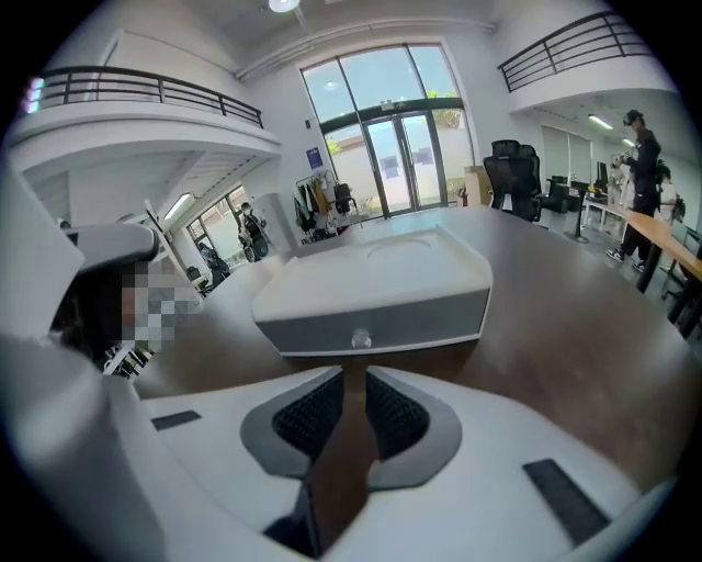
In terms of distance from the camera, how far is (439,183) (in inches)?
141.95

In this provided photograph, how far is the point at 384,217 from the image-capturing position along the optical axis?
4.281 metres

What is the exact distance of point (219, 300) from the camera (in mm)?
507

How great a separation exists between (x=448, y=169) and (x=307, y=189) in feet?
11.500

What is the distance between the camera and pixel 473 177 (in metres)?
2.636

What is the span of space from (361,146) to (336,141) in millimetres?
633

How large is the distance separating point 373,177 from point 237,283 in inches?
166.63

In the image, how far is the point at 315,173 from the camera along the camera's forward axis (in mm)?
3372

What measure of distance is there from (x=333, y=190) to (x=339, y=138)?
138.5 cm

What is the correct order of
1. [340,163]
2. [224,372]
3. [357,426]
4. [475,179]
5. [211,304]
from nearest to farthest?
[357,426] → [224,372] → [211,304] → [475,179] → [340,163]

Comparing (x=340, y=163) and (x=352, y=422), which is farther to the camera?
(x=340, y=163)

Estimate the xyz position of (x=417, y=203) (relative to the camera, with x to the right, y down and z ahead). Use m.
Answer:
(1.659, -2.140, 3.999)

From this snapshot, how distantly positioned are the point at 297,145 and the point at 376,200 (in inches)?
93.45

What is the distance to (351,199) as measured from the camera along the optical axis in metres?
2.563

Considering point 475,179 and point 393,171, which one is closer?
point 475,179

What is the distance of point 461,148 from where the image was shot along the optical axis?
9.904 ft

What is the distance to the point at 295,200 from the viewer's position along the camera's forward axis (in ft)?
11.884

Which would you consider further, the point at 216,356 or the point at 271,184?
the point at 271,184

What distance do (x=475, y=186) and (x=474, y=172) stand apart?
0.276 meters

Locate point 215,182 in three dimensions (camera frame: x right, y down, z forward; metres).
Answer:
(-3.855, -2.804, 3.344)

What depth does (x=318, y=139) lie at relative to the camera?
9.982 feet

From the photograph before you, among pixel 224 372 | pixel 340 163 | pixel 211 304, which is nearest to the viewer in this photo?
pixel 224 372

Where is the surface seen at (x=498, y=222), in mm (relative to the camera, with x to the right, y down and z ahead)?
(443, -191, 398)
